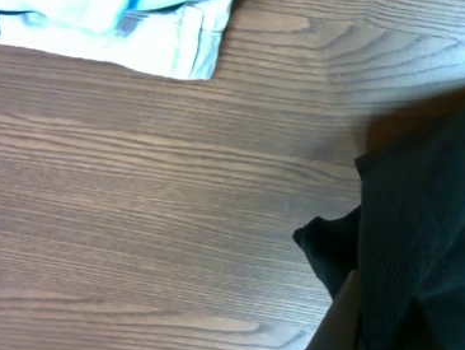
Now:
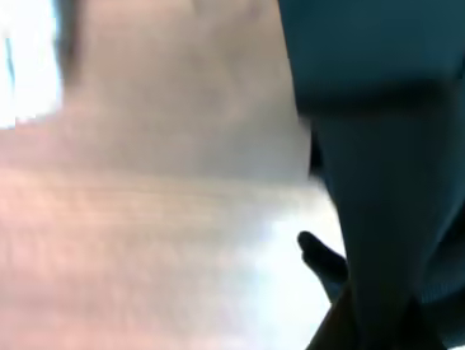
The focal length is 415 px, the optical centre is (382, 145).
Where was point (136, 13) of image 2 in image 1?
[271, 32]
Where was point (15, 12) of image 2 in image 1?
[213, 14]
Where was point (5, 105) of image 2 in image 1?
[189, 72]
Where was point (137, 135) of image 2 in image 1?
[251, 118]
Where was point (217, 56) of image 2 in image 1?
[320, 66]
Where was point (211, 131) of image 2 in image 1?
[305, 120]
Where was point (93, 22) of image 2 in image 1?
[240, 35]
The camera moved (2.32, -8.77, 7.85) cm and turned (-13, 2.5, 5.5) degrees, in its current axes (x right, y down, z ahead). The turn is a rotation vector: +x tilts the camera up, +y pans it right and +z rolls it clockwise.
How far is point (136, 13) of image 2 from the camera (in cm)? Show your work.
In image 1: (271, 32)
Lens distortion: small
With the camera's turn undone = (271, 32) rotated by (13, -2.5, -5.5) degrees = (224, -66)
Parallax in x = 224 - 136 = 88 px
Pixels from centre = 224 - 382 = -158 px
Depth = (focal length × move right - pixels from centre × move ahead) / parallax = (415 × 2.32 - (-158) × 7.85) / 88 = (962.8 - (-1240.3)) / 88 = 2203.1 / 88 = 25.0 cm
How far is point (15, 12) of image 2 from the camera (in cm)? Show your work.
In image 1: (213, 14)
Lens distortion: too large to triangulate
Estimated depth ≈ 19.4 cm
